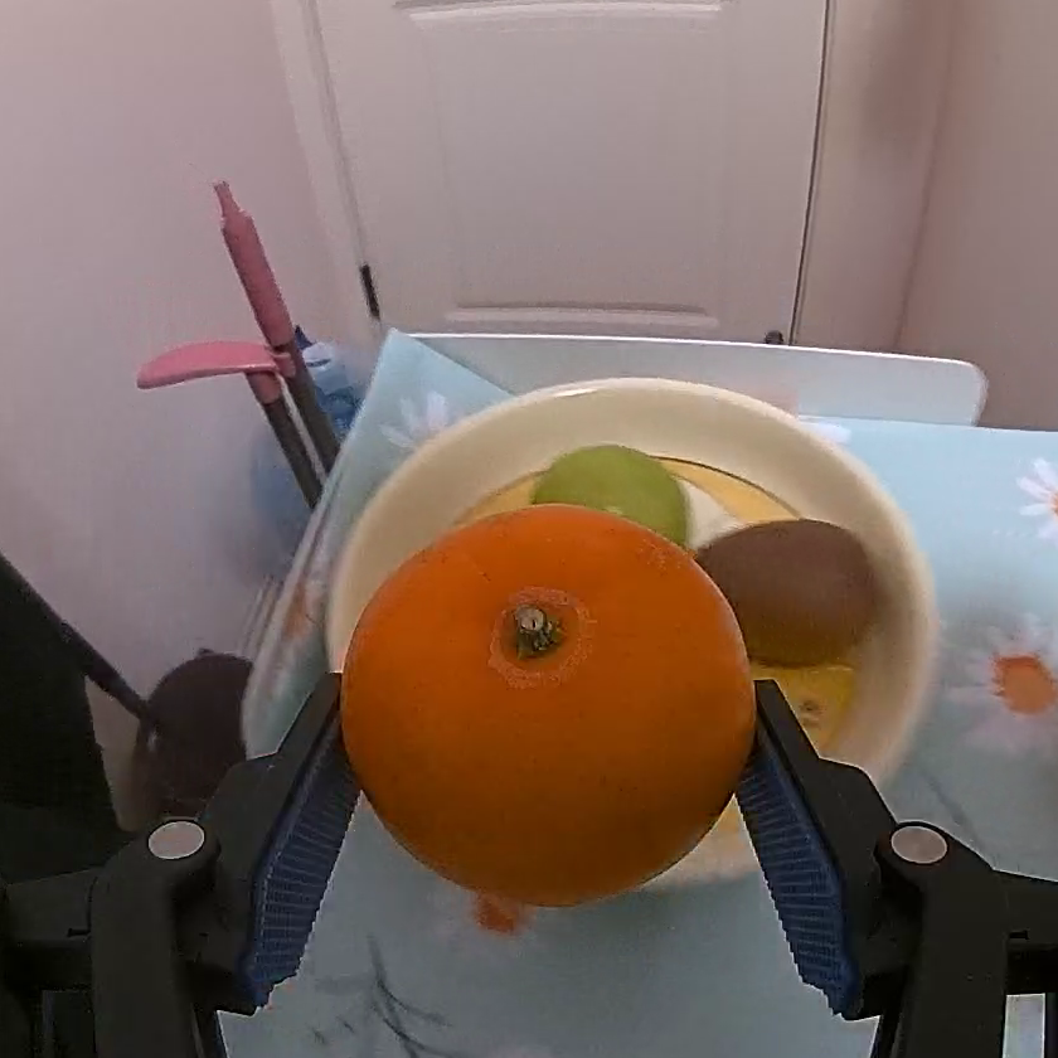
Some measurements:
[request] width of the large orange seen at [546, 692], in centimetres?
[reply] Maybe 5.2 centimetres.
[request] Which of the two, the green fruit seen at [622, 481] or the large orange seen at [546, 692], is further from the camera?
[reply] Farther: the green fruit
